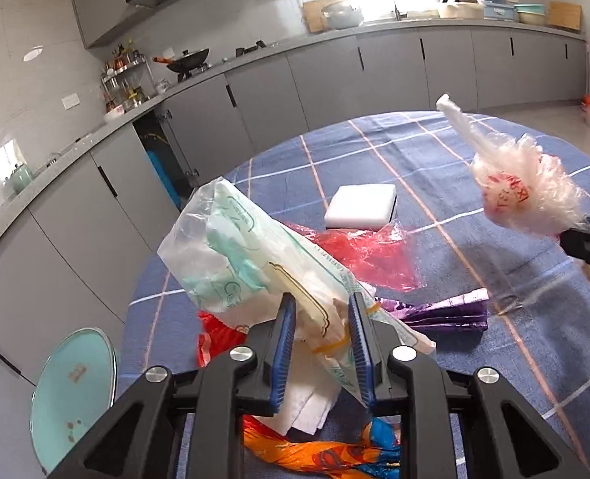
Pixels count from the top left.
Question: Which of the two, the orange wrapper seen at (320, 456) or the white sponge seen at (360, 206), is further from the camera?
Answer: I think the white sponge.

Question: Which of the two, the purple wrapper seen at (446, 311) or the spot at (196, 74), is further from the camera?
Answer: I think the spot at (196, 74).

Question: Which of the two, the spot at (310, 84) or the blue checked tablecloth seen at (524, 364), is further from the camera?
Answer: I think the spot at (310, 84).

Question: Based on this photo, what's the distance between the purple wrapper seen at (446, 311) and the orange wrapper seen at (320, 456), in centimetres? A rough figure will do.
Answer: I get 10 centimetres.

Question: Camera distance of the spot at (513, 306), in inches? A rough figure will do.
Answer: The camera is 6 inches from the spot at (513, 306).

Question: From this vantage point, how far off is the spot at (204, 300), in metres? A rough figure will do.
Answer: Around 0.13 metres.

